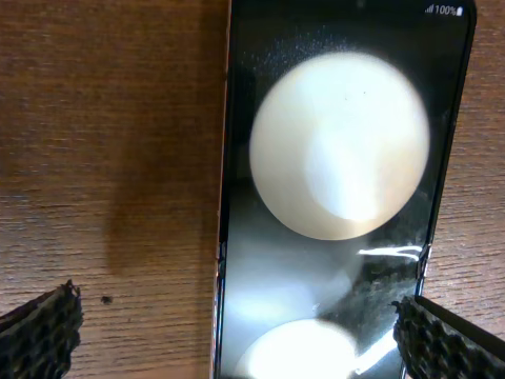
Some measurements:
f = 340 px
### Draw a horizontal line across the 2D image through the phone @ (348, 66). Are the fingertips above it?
No

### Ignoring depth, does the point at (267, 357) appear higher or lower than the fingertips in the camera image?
Lower

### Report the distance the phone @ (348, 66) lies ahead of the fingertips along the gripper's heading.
3.4 cm

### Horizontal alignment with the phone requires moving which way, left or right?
Right

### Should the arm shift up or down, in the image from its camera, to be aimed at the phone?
Up

